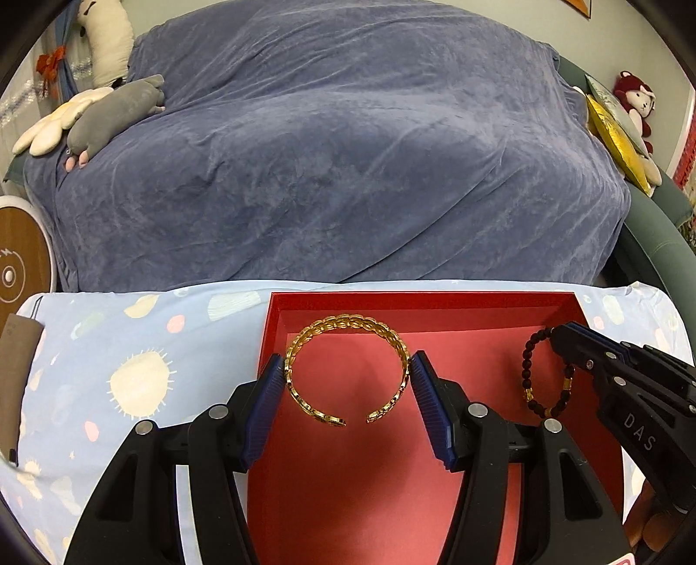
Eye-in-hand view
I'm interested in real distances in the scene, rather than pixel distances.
I'd like to know the distance between the spot at (523,161) and the spot at (249,264). Answer: Straight line: 76.4 centimeters.
Point to the gold cuff. Answer: (344,323)
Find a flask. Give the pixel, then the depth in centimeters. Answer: I don't see any flask in this image.
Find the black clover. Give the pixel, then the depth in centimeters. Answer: The camera can't see the black clover from here.
What's the z-distance of the red box at pixel (418,300) from the camera? Answer: Roughly 17.1 centimeters.
